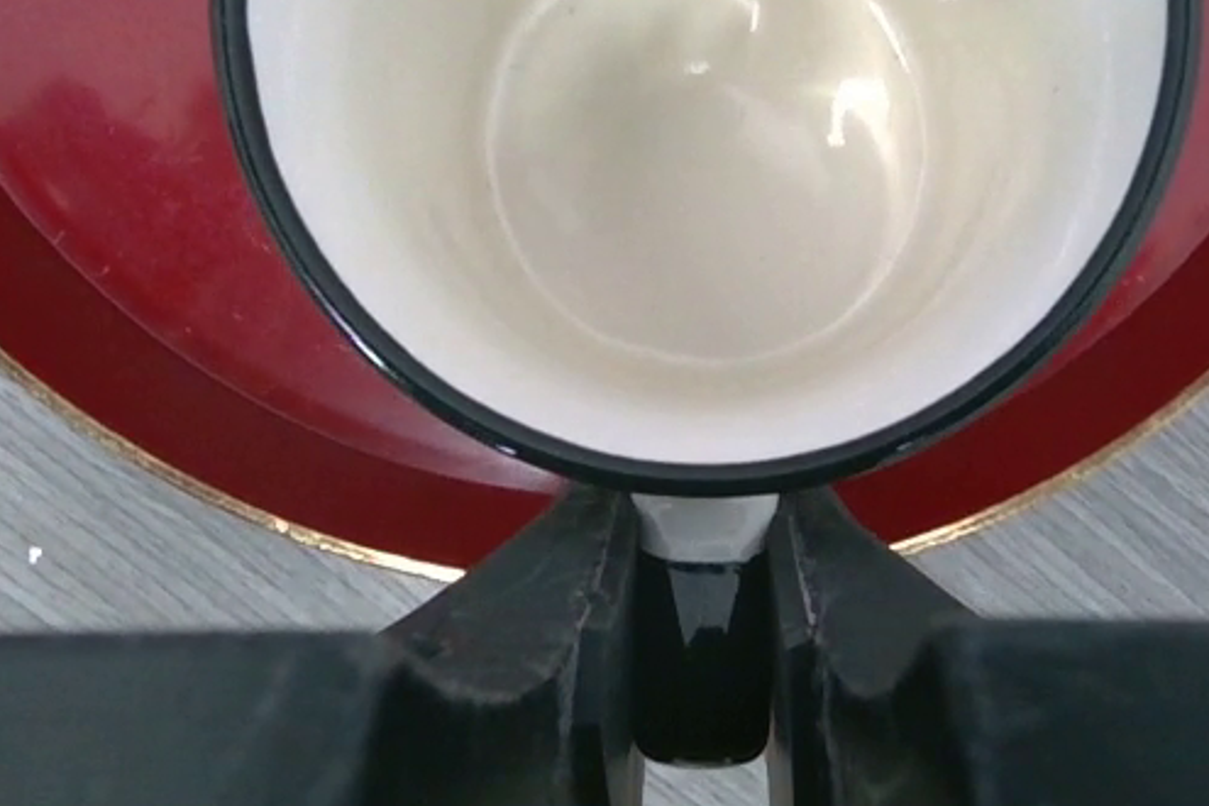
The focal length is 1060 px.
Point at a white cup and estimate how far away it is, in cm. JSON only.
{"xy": [707, 10], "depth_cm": 13.1}
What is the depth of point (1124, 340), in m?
0.195
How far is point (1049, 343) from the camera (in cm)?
9.3
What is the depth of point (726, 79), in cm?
13.2
